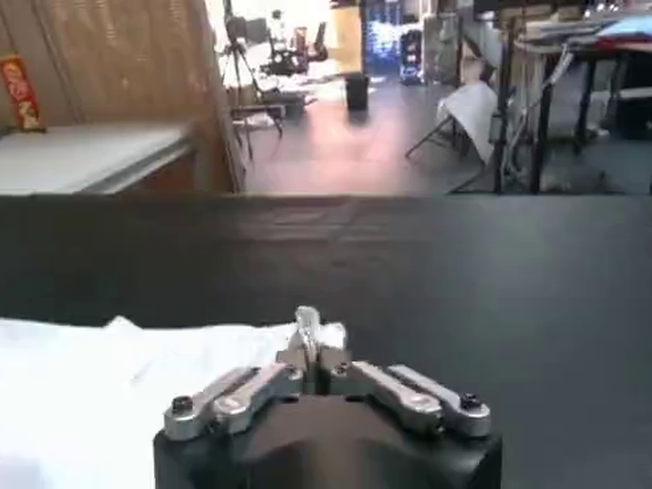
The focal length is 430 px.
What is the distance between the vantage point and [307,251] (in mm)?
404

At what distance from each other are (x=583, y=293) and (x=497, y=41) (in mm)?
3708

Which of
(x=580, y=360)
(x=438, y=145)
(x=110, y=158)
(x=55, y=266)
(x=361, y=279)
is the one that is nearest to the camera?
(x=580, y=360)

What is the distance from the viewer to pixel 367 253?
1.283 ft

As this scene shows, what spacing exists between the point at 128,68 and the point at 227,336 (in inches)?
48.34

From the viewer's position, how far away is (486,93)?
126.97 inches

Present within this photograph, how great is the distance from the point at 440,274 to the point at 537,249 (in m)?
0.088

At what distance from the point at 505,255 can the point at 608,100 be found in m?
3.956

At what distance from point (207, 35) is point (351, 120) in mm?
3971

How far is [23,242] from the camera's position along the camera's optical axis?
0.484 m

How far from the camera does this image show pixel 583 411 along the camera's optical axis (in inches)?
8.95

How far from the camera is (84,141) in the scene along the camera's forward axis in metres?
1.006

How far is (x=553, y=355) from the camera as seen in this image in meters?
0.264

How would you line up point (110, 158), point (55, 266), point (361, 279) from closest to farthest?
point (361, 279), point (55, 266), point (110, 158)

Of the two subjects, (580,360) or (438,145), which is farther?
(438,145)

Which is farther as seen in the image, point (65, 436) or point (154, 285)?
point (154, 285)

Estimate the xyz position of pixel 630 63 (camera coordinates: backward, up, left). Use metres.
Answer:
(-3.386, 1.344, -2.249)

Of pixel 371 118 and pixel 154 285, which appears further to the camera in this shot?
pixel 371 118

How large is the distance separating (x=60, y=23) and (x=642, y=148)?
3425 millimetres

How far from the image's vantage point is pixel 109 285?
38.4 centimetres

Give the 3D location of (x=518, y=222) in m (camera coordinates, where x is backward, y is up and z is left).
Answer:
(-0.415, 0.020, -0.177)

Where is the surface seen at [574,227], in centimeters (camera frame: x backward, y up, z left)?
(-39.7, 1.5, -21.8)

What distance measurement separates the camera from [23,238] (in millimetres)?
496
